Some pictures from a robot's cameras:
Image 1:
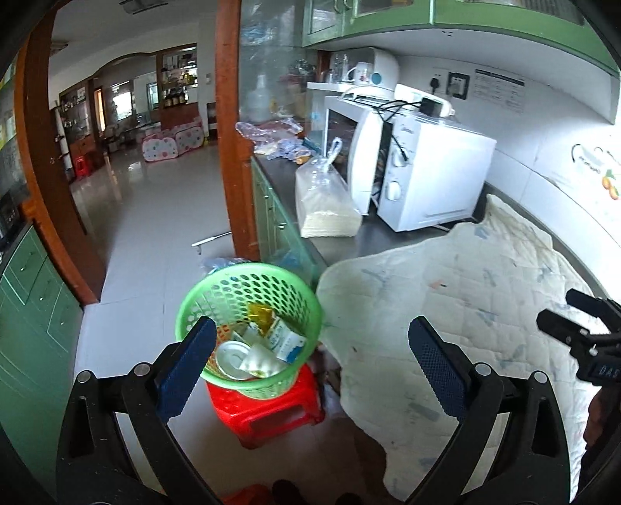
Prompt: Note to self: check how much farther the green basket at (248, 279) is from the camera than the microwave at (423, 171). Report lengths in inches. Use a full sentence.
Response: Depth-wise, the green basket at (248, 279) exceeds the microwave at (423, 171) by 4.2 inches.

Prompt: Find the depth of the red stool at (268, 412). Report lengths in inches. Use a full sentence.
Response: The red stool at (268, 412) has a depth from the camera of 20.0 inches.

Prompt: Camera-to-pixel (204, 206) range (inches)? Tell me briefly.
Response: From the lens, pixel (204, 206) is about 79.2 inches away.

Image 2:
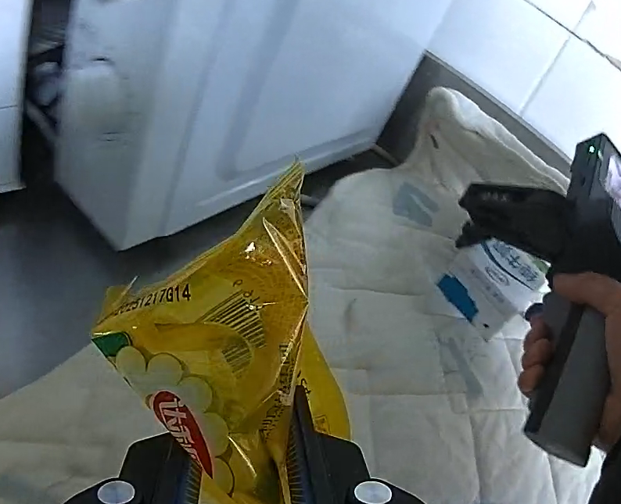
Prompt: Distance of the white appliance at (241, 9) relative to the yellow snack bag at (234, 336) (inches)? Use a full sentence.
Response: The distance from the yellow snack bag at (234, 336) to the white appliance at (241, 9) is 5.9 inches.

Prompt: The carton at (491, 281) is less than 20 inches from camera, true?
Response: yes

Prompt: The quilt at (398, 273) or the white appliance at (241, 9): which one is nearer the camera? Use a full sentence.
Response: Of the quilt at (398, 273) and the white appliance at (241, 9), the lower depth value goes to the white appliance.

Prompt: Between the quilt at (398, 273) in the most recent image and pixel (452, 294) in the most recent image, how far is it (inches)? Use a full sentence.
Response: The estimated distance from the quilt at (398, 273) in the most recent image to pixel (452, 294) in the most recent image is 1.9 inches.

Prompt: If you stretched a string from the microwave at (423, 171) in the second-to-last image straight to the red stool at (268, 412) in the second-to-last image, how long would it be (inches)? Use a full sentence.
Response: The direct distance between the microwave at (423, 171) in the second-to-last image and the red stool at (268, 412) in the second-to-last image works out to 26.1 inches.

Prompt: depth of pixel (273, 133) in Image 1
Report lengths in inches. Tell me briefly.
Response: Pixel (273, 133) in Image 1 is at a depth of 32.9 inches.

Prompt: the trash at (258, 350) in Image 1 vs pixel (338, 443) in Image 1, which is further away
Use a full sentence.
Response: Out of the trash at (258, 350) in Image 1 and pixel (338, 443) in Image 1, the one further from the camera is pixel (338, 443) in Image 1.

